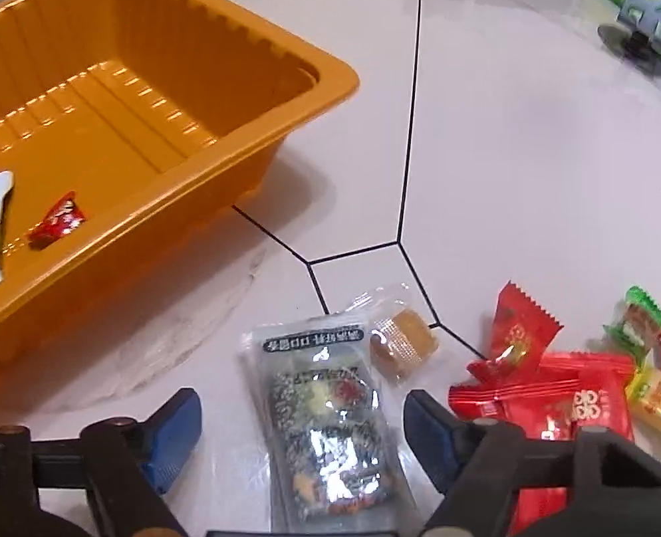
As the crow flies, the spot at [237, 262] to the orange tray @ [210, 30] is 118 mm.
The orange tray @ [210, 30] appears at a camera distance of 224 mm.
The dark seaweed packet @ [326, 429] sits 147 mm from the camera.
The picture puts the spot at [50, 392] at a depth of 173 mm.
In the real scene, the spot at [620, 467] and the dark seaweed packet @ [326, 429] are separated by 91 mm, point to point.
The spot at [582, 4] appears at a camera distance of 455 mm.
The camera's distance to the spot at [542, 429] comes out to 155 mm.
